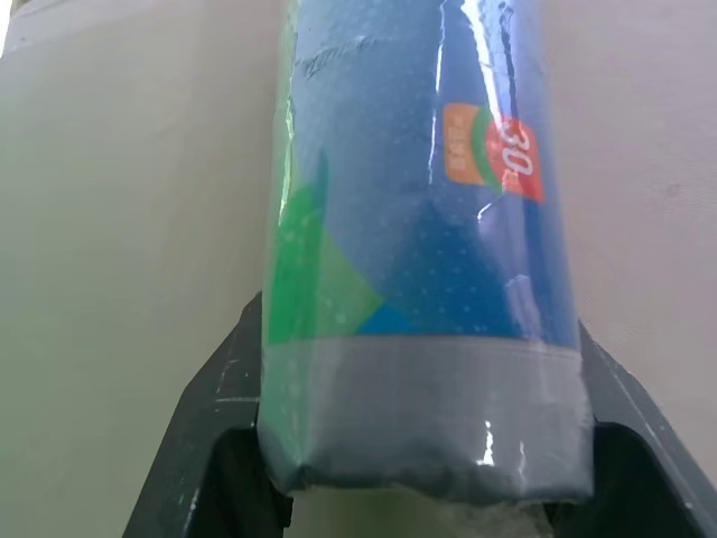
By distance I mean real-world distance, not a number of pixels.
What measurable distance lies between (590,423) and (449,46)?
5.8cm

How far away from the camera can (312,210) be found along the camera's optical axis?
2.47 inches

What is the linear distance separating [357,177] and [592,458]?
0.167 feet

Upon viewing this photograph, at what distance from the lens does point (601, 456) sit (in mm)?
62

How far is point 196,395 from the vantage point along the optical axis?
0.217ft

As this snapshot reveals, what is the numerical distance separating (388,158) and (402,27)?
0.02 m

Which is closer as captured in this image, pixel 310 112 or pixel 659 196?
pixel 310 112

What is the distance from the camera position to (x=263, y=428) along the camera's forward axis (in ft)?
0.20

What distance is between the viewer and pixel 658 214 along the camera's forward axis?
97 mm

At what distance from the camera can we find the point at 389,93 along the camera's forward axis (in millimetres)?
63

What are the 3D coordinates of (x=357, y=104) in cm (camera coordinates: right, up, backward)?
(0.0, 2.4, -6.4)

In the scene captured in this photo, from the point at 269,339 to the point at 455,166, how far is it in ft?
0.12

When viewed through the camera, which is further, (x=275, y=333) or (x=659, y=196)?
(x=659, y=196)

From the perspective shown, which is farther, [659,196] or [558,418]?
[659,196]

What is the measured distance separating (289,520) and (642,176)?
0.10 meters

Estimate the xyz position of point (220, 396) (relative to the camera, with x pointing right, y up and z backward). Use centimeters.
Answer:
(-2.0, -1.8, -6.4)

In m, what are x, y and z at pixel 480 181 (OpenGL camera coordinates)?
(0.017, 0.012, -0.061)

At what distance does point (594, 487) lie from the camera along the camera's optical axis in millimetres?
64

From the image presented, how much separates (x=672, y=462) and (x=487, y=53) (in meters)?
0.06

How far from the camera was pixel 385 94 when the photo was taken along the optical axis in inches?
2.50

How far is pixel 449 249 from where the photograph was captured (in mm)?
58
